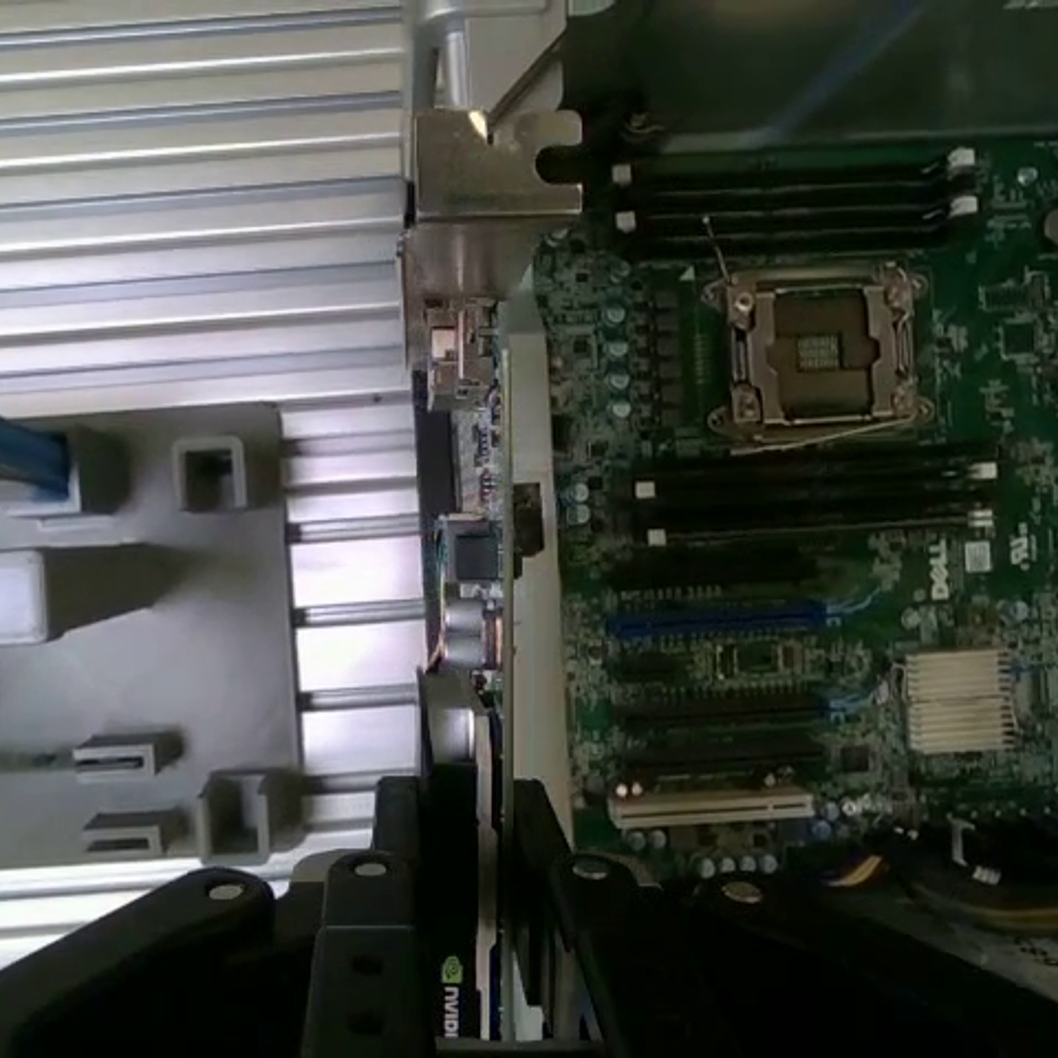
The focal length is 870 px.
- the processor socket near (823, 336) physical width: 82 millimeters.
